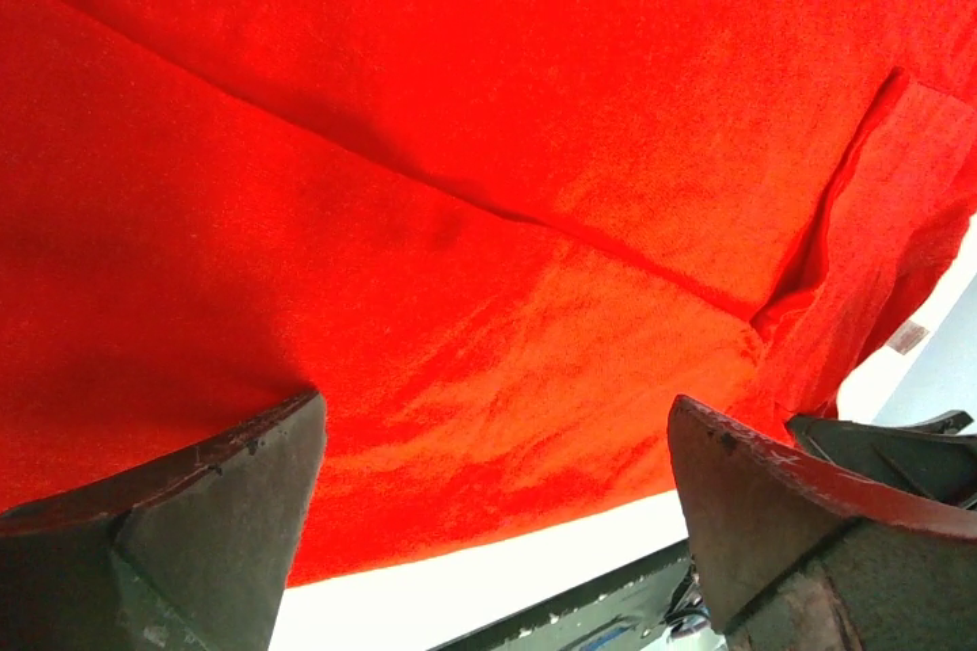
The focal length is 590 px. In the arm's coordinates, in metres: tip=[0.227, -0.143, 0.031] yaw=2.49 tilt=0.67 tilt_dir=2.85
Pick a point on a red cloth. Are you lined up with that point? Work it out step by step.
Red cloth: at (516, 217)
Going straight down, the gripper lands at: (442, 361)
Error right in the image ≈ 0.028 m
Error up in the image ≈ 0.034 m
Image right, in the arm's axes = (cos(yaw), sin(yaw)) = (cos(2.49), sin(2.49)) = (-0.795, 0.606)
Image up, in the arm's axes = (-sin(yaw), cos(yaw)) = (-0.606, -0.795)
Move = error right · image right + error up · image up = 0.028 · (-0.795, 0.606) + 0.034 · (-0.606, -0.795) = (-0.043, -0.010) m
Target = tip + move = (0.227, -0.143) + (-0.043, -0.010) = (0.184, -0.153) m
Distance to move = √((-0.043)² + (-0.010)²) = 0.044 m
Lined up (within 0.02 m)? 0.044 ≥ 0.02, so no
